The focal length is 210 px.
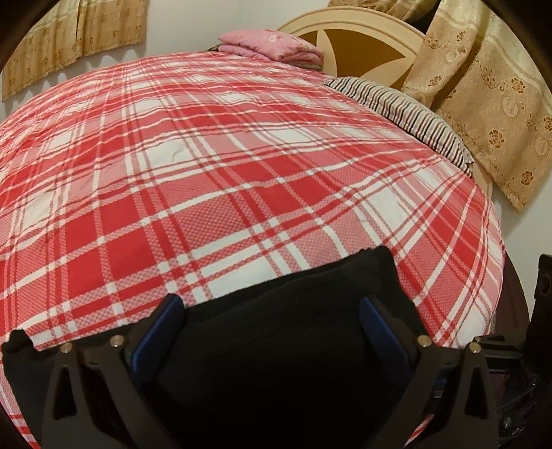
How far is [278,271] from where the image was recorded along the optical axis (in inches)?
5.44

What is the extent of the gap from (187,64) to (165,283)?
2.589ft

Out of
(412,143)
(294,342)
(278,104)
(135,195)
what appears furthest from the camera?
(412,143)

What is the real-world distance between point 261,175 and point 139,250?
0.125 meters

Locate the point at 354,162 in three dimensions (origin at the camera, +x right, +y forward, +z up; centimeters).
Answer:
(10.9, 24.2, 9.2)

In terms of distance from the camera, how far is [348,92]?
0.593 meters

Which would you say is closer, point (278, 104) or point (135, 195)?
point (135, 195)

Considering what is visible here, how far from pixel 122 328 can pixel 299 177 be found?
7.61 inches

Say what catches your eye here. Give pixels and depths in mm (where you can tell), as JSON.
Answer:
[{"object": "folded pink blanket", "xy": [272, 43]}, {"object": "striped pillow", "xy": [407, 113], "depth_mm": 490}, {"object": "black pants", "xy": [293, 328], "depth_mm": 98}, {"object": "red plaid bed", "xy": [207, 172], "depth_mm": 181}, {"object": "headboard", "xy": [362, 38]}]

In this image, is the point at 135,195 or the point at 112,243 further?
the point at 135,195

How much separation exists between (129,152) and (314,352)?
0.244 metres

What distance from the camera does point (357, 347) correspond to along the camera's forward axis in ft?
0.305

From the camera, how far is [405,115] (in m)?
0.494

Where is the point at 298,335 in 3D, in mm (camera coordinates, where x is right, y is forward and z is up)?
(15, 96, -50)

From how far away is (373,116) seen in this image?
1.617 ft

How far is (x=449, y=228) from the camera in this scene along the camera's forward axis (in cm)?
18.3

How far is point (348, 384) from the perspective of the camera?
0.275 feet

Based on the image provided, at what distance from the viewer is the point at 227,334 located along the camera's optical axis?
94mm
